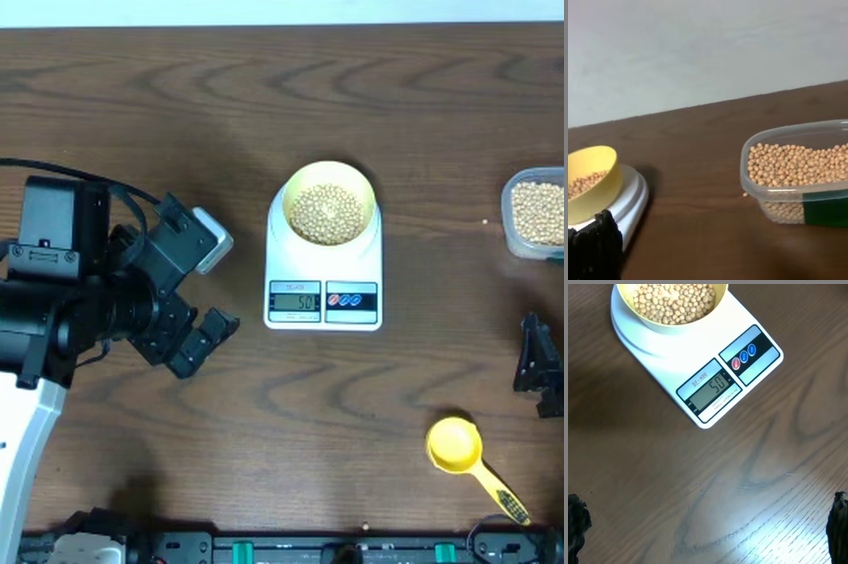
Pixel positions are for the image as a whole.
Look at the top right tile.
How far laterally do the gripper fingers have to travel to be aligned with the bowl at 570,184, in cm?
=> About 24.4cm to the left.
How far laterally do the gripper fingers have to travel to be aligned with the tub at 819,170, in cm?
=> About 9.7cm to the right.
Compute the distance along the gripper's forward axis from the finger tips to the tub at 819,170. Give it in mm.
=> I'd say 182mm.
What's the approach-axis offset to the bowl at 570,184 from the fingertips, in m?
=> Roughly 0.234m ahead of the tips.
